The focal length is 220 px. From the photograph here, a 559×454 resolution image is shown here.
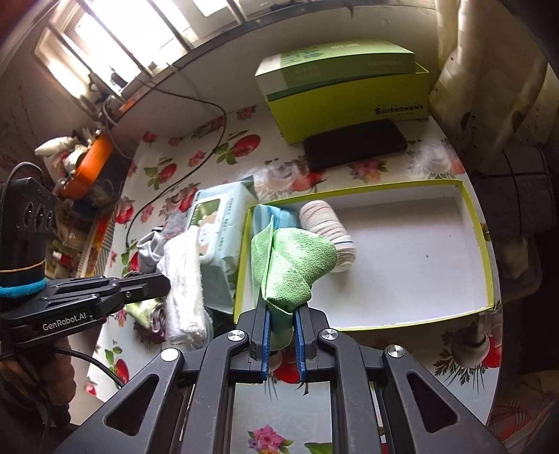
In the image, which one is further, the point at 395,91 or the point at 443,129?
the point at 443,129

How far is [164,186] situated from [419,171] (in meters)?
0.544

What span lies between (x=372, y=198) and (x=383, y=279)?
9.8cm

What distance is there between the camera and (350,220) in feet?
0.835

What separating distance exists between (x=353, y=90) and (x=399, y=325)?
1.032 feet

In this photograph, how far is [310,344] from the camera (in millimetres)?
75

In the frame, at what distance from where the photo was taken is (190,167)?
1.529ft

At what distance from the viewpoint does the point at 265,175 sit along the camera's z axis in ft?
1.146

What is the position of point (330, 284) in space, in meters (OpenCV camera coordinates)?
(0.057, 0.052, 0.233)

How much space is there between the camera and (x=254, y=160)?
37.8cm

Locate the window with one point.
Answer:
[115,45]

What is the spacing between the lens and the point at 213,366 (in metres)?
0.062

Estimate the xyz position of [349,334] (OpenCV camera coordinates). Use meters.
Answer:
(0.074, 0.102, 0.202)

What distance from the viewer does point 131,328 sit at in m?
0.334

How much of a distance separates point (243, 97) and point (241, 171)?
0.234 m

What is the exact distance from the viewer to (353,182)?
11.02 inches

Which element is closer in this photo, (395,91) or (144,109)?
(395,91)

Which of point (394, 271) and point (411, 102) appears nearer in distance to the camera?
point (394, 271)
